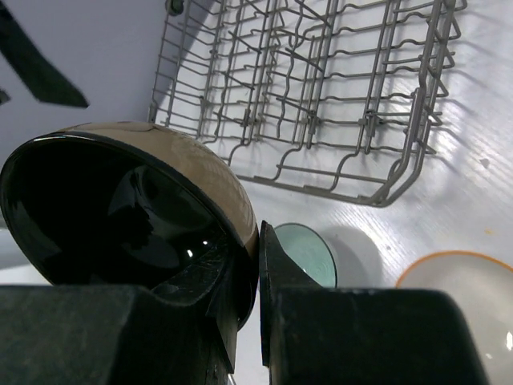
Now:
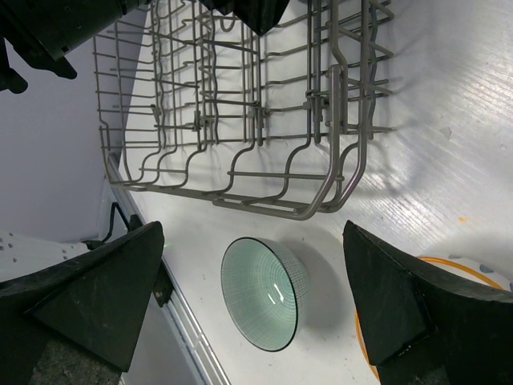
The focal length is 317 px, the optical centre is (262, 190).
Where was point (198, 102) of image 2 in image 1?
[250, 102]
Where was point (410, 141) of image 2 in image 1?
[452, 165]
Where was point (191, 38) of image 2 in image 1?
[256, 46]
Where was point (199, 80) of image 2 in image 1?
[257, 83]
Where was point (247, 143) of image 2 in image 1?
[295, 145]
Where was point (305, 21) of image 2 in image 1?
[374, 54]
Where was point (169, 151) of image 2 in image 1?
[207, 140]
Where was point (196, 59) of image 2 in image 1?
[257, 65]
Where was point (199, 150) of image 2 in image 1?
[243, 144]
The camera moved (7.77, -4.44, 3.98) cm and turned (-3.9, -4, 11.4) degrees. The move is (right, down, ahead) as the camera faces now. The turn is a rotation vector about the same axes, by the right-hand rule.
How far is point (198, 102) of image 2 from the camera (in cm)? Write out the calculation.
Match in image 1: (250, 102)
Lens distortion: small
With the camera's turn undone = (250, 102) rotated by (3.9, 4, -11.4) degrees = (252, 81)
Parallax in x = 252 − 198 = 54 px
Pixels from centre = 252 − 262 = -10 px
Depth = (focal length × move right − pixels from centre × move ahead) ÷ parallax = (317 × 7.77 − (-10) × 3.98) ÷ 54 = (2463.09 − (-39.8)) ÷ 54 = 2502.89 ÷ 54 = 46.3 cm
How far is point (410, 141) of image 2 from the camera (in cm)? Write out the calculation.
Match in image 1: (452, 165)
Lens distortion: small
With the camera's turn undone = (452, 165) rotated by (3.9, 4, -11.4) degrees = (474, 100)
Parallax in x = 474 − 410 = 64 px
Pixels from centre = 474 − 262 = 212 px
Depth = (focal length × move right − pixels from centre × move ahead) ÷ parallax = (317 × 7.77 − 212 × 3.98) ÷ 64 = (2463.09 − 843.76) ÷ 64 = 1619.33 ÷ 64 = 25.3 cm
